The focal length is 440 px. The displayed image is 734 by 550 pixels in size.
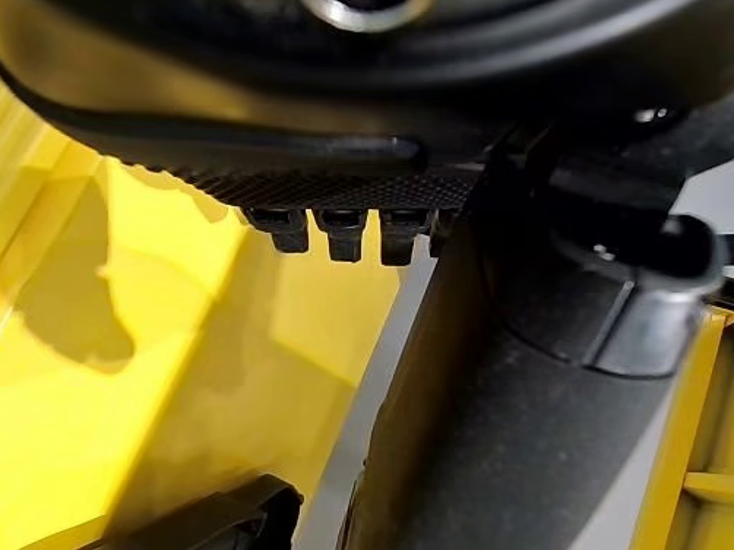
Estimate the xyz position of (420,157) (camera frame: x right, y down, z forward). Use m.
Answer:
(0.007, -0.016, 0.061)

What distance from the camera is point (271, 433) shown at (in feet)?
1.160

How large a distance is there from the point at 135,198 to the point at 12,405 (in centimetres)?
9.3

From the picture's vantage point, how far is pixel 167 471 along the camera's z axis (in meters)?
0.257

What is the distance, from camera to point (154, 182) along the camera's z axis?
0.198 meters

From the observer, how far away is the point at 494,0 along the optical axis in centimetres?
4.3

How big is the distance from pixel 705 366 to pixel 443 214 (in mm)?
442

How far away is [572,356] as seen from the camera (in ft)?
0.189

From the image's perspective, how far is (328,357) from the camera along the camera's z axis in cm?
41.0

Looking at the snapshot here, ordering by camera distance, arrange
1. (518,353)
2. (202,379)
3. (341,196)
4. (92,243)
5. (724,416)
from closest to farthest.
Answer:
(518,353), (341,196), (92,243), (202,379), (724,416)

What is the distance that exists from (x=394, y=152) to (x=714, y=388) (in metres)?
0.504

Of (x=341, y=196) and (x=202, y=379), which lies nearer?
(x=341, y=196)

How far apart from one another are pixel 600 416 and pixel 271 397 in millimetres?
305

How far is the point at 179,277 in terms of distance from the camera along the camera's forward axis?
0.737 ft

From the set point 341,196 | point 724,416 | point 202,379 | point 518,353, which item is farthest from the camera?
point 724,416

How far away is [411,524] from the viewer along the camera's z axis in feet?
0.237

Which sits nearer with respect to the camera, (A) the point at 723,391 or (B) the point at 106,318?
(B) the point at 106,318

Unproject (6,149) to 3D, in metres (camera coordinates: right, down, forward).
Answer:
(-0.126, -0.043, 0.159)

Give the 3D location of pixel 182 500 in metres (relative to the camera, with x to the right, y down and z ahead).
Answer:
(-0.115, 0.141, 0.276)

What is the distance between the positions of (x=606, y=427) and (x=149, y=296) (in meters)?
0.204

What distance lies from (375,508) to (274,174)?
6.1 cm

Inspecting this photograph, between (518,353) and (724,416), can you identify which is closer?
(518,353)

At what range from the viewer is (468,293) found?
0.063 meters
